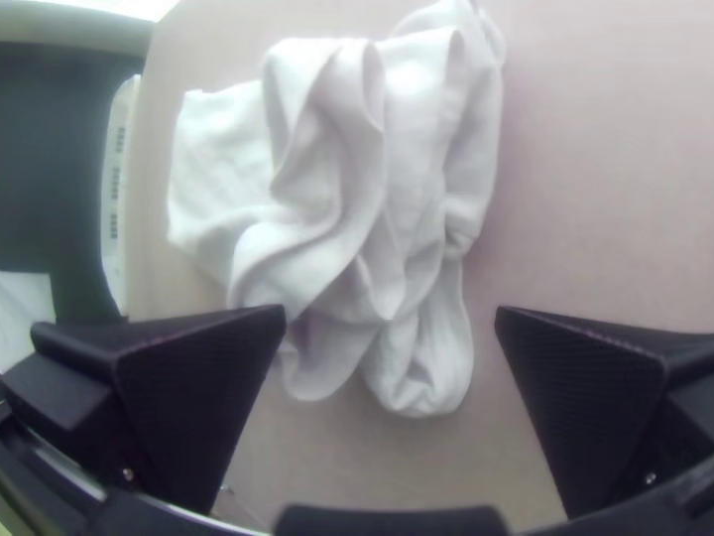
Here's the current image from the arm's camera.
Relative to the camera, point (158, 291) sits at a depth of 45.8 centimetres.
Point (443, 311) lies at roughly 15.2 centimetres from the camera.
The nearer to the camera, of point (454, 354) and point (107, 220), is point (454, 354).
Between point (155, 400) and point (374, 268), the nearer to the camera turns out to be point (155, 400).
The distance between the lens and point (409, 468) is 19.2 centimetres.
